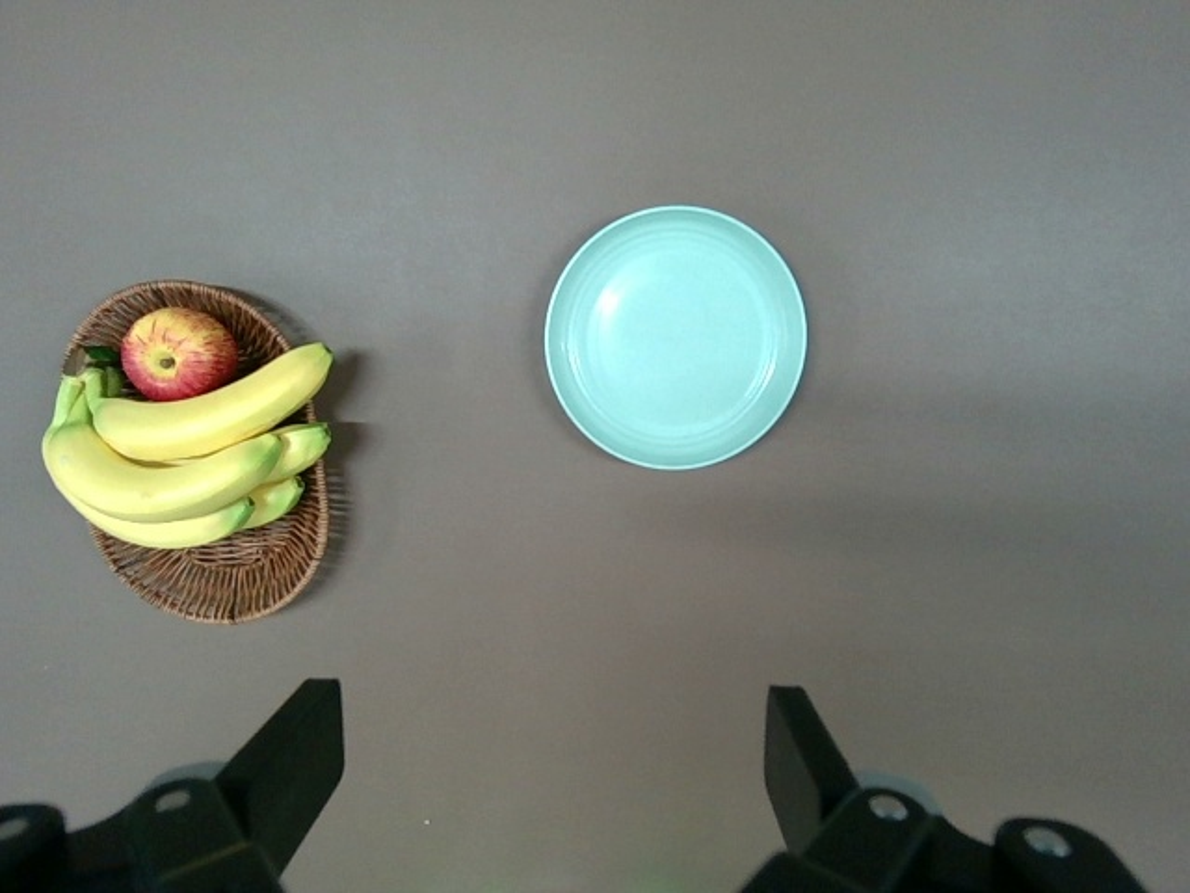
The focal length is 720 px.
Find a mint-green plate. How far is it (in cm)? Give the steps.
Location: (675, 320)
Endpoints: (675, 207), (675, 469)
Apparent size = 469 - 207 = 262 px
True size ≈ 19.9 cm
Distance = focal length · true size / apparent size = 720 · 19.9 / 262 = 54.7 cm
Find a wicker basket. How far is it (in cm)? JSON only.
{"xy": [242, 577], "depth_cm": 60.8}
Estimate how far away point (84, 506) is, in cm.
52.2
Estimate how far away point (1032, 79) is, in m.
0.525
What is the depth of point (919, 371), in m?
0.569
